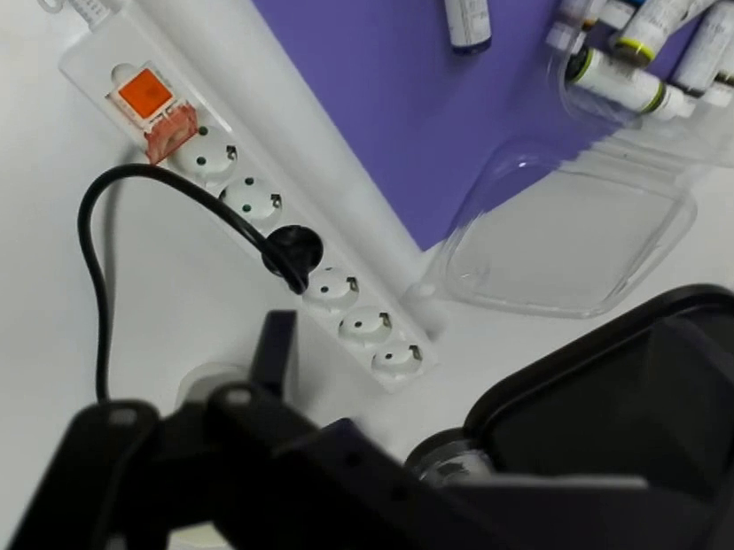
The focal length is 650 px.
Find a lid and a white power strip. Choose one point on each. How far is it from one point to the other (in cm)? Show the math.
Lid: at (568, 226), depth ≈ 49.7 cm
White power strip: at (222, 159), depth ≈ 39.1 cm
Difference across the image ≈ 24.6 cm
Depth difference = 49.7 - 39.1 = 10.6 cm
Distance = √(difference across the image² + depth difference²) = √(24.6² + 10.6²) = 26.8 cm
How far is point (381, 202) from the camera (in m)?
0.455
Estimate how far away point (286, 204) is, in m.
0.400
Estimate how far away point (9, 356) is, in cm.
46.3
